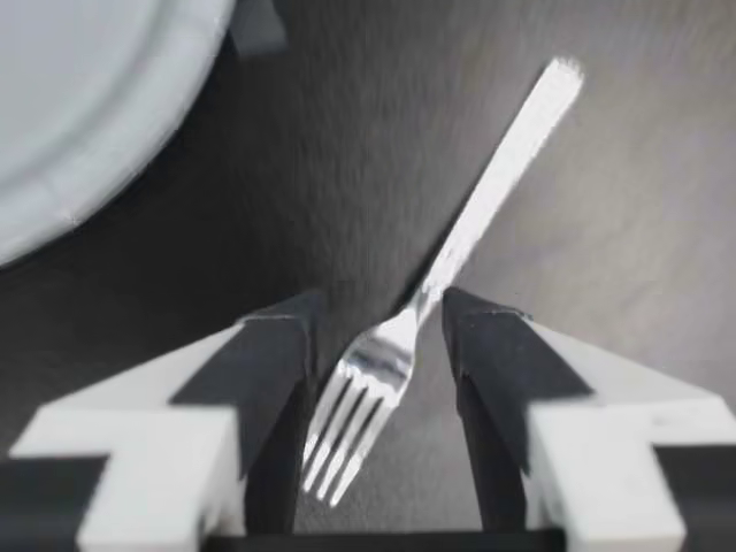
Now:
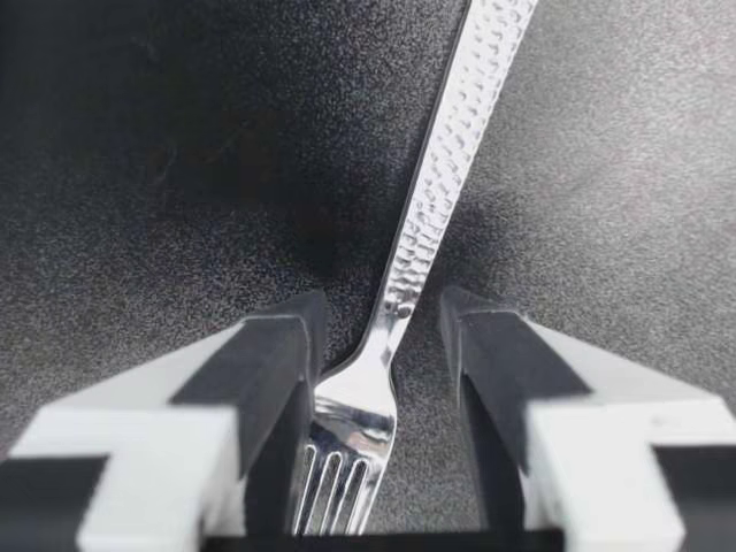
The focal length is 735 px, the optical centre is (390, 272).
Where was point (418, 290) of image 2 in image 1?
[442, 288]
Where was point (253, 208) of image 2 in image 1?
[361, 214]
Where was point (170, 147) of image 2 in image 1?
[325, 168]
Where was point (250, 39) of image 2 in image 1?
[386, 121]
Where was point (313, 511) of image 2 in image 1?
[344, 423]
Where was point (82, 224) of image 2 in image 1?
[259, 199]
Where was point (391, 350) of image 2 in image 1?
[418, 323]
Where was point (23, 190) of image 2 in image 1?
[233, 171]
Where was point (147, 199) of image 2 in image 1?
[302, 194]
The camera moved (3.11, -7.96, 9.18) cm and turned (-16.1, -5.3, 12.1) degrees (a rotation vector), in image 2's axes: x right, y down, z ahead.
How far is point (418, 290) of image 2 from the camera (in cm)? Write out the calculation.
Same point in image 1: (442, 288)
Lens distortion: small
With the camera's turn undone = (442, 288) rotated by (16.1, 5.3, -12.1) degrees = (494, 58)
Disparity in y = 58 - 290 = -232 px
Pixels from centre = 58 - 272 = -214 px
Depth = (focal length * move down - pixels from centre * move ahead) / disparity = (735 * (-7.96) - (-214) * 9.18) / (-232) = (-5850.6 - (-1964.52)) / (-232) = -3886.08 / (-232) = 16.8 cm
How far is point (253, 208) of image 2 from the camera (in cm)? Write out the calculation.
Same point in image 1: (361, 214)
Lens distortion: small
With the camera's turn undone = (361, 214) rotated by (16.1, 5.3, -12.1) degrees = (394, -2)
Disparity in y = -2 - 208 = -210 px
Pixels from centre = -2 - 272 = -274 px
Depth = (focal length * move down - pixels from centre * move ahead) / disparity = (735 * (-7.96) - (-274) * 9.18) / (-210) = (-5850.6 - (-2515.32)) / (-210) = -3335.28 / (-210) = 15.9 cm
